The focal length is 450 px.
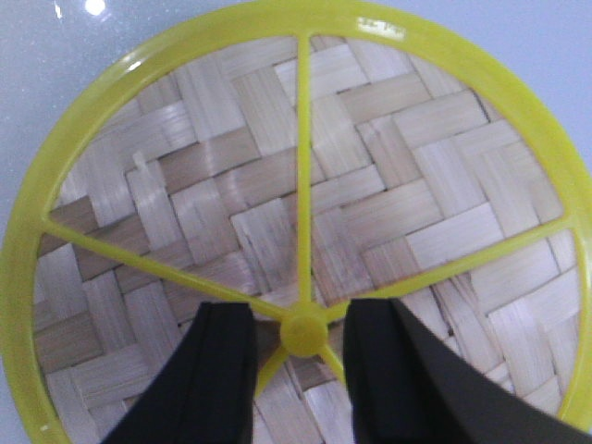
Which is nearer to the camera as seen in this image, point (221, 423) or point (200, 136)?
point (221, 423)

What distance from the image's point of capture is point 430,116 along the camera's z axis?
15.5 cm

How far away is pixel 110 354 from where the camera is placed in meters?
0.15

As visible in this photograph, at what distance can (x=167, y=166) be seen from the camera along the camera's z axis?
15.3 cm

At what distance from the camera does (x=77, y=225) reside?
156 mm

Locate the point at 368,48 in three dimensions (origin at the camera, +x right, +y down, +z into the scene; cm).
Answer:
(2.6, -5.7, 16.0)

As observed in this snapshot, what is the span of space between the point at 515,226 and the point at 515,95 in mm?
46

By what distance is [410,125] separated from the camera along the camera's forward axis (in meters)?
0.15

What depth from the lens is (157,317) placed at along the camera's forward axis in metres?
0.15

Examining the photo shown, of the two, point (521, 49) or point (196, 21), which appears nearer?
point (196, 21)

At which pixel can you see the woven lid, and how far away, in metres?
(231, 185), 0.148 metres

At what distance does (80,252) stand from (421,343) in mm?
118

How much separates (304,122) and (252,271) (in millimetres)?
52

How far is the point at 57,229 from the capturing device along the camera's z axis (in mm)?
158

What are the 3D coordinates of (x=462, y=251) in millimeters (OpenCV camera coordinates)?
(55, 13, 149)

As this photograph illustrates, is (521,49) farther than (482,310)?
Yes

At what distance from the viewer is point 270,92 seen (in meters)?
0.15

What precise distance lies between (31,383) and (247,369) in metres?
0.11
